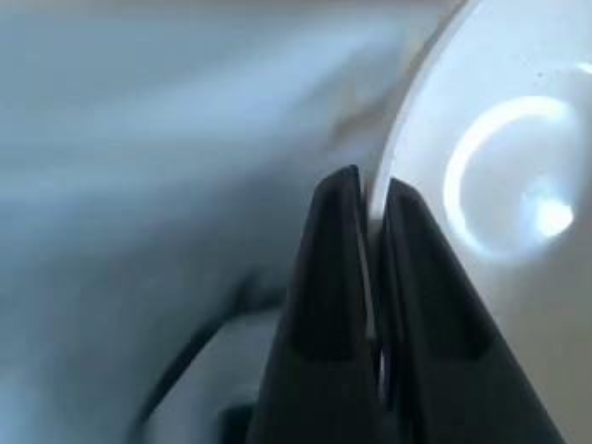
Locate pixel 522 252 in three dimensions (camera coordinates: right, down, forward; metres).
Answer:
(0.071, 0.010, 0.170)

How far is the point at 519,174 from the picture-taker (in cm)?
16.4

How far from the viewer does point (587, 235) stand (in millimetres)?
168

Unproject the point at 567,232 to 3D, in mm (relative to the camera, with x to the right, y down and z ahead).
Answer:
(85, 3, 169)

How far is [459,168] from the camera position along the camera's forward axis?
0.523 ft

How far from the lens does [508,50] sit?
13.9cm

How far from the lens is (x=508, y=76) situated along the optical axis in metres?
0.15

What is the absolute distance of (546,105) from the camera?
0.512ft

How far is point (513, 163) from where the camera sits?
0.532 ft

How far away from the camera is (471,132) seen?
0.512 ft

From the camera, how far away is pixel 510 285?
0.17m
